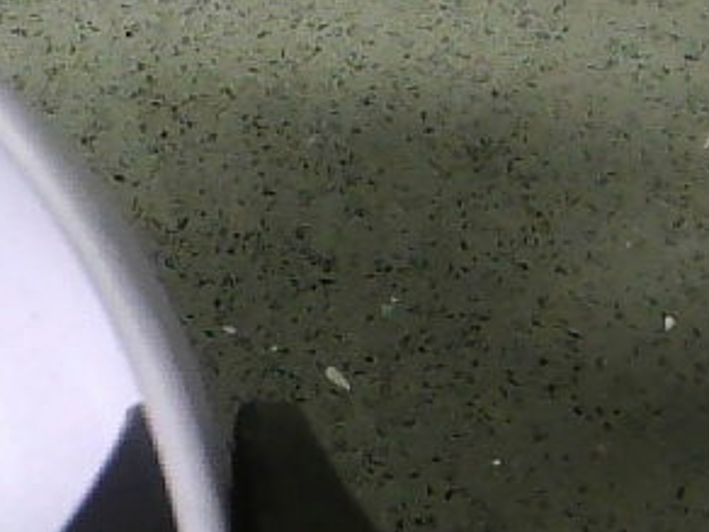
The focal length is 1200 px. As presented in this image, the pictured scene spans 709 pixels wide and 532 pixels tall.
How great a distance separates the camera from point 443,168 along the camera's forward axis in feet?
1.075

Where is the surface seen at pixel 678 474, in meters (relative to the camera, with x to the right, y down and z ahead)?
(0.079, 0.051, 0.316)

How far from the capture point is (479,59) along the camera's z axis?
0.336 metres

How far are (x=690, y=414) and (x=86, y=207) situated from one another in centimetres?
24.6

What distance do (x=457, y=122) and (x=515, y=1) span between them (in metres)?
0.040

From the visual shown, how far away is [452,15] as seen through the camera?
33.8 centimetres

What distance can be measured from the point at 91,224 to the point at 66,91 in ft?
0.768

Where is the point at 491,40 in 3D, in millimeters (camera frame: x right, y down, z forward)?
(38, -63, 337)

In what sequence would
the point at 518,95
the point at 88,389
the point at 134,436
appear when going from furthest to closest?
the point at 518,95, the point at 88,389, the point at 134,436

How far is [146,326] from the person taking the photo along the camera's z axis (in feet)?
0.326

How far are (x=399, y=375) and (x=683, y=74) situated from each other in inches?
4.50

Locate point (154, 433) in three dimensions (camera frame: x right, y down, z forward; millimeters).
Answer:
(-17, 14, 101)

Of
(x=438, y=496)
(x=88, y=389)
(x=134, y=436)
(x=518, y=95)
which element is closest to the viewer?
(x=134, y=436)

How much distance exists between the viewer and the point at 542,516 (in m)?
0.311

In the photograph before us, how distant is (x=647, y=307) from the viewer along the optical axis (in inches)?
12.76

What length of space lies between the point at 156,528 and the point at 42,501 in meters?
0.060

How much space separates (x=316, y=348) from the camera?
0.314 m

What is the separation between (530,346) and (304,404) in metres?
0.060

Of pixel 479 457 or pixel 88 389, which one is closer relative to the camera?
pixel 88 389

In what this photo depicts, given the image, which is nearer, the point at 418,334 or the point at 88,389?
the point at 88,389

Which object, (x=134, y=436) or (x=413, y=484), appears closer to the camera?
(x=134, y=436)

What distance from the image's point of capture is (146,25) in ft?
1.082

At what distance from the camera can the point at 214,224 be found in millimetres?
318
